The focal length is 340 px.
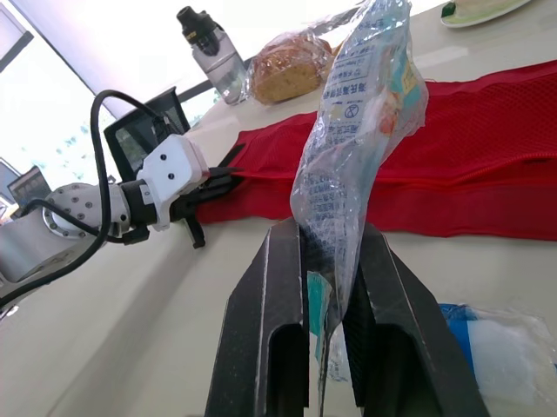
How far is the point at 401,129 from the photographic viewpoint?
3.38 inches

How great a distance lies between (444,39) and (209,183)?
0.363 metres

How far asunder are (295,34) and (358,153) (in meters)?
0.562

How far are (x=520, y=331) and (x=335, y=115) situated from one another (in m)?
0.130

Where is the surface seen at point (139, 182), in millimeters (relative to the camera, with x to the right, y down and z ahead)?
(-141, -27, 340)

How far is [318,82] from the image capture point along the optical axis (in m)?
0.568

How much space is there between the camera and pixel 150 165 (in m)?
0.328

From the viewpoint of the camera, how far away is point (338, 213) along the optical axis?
7.2 cm

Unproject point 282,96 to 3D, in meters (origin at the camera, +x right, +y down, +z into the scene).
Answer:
(0.004, -0.202, 0.605)

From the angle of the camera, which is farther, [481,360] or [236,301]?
[481,360]

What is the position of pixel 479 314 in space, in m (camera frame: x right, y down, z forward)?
(0.084, 0.044, 0.142)

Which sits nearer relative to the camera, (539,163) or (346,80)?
(346,80)

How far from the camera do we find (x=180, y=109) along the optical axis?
0.950 meters

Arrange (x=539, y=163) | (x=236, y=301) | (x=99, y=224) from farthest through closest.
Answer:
(x=99, y=224) > (x=539, y=163) > (x=236, y=301)

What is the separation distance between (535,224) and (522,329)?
0.248 ft

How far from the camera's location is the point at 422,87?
92 mm

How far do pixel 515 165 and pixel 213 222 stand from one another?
0.977 ft

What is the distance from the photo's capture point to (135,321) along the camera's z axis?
1.104 feet

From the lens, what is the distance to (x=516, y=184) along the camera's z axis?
21.1cm

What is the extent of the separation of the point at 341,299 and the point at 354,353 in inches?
0.41

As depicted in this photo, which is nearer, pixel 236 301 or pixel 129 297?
pixel 236 301

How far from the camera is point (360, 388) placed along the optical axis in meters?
0.066

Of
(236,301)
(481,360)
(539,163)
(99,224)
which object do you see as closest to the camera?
(236,301)
